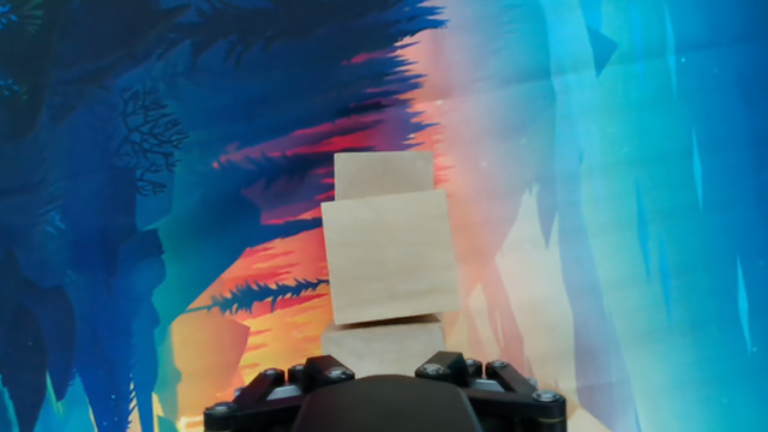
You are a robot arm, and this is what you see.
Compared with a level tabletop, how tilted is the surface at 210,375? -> about 0 deg
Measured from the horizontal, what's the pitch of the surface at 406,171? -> about 1 deg
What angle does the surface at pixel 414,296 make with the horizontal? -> about 2 deg
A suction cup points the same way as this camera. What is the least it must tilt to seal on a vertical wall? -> about 86 deg
